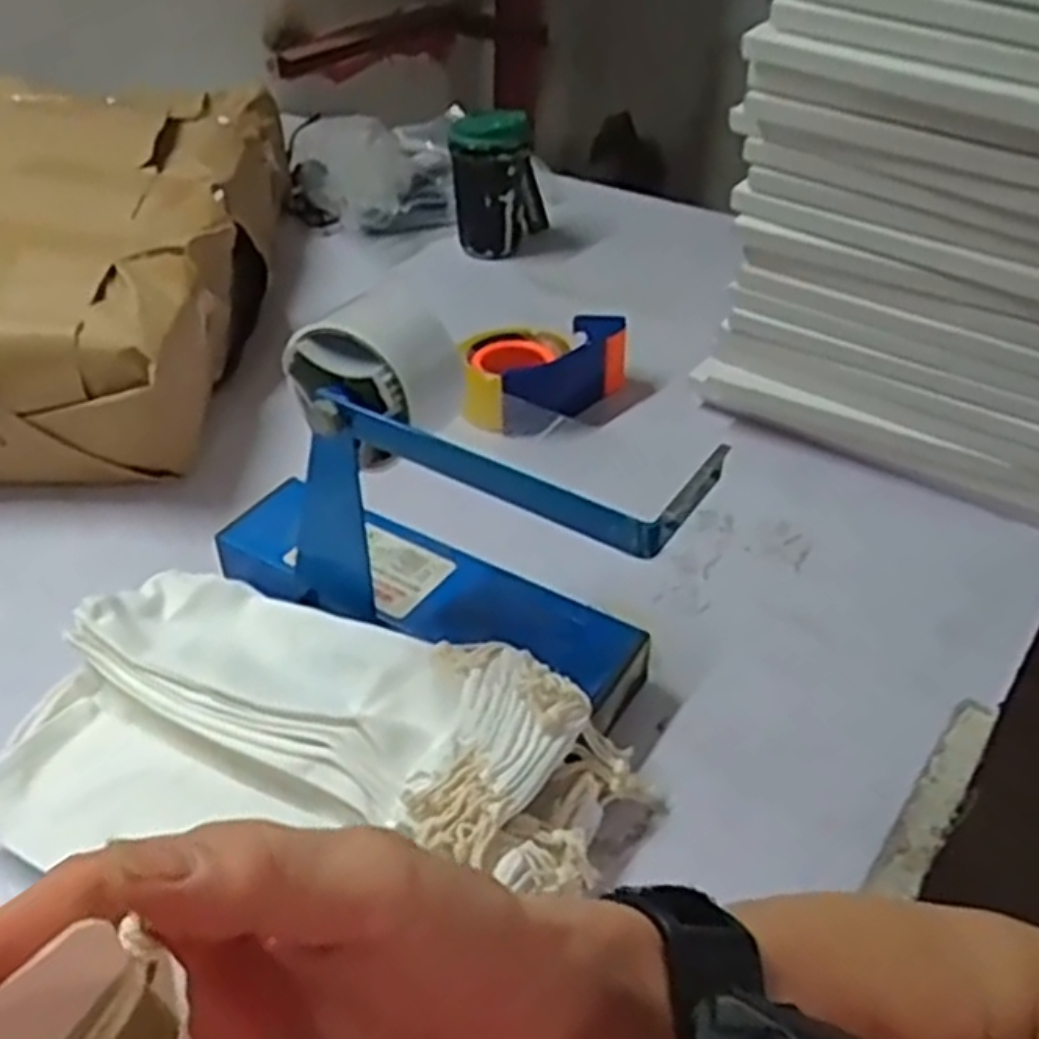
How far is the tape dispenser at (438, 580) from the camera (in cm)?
57.6
